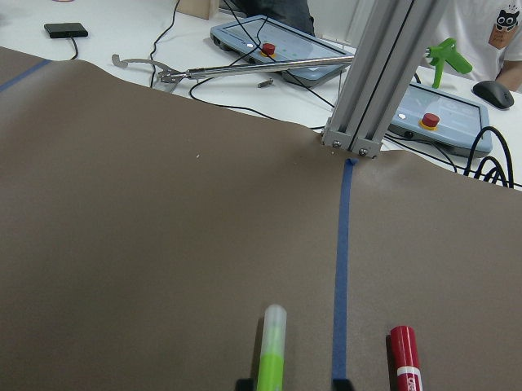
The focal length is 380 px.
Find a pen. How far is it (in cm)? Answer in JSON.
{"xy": [403, 334], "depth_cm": 27.5}
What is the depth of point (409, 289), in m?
0.321
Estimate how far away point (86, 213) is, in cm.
31.3
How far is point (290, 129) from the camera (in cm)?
46.9
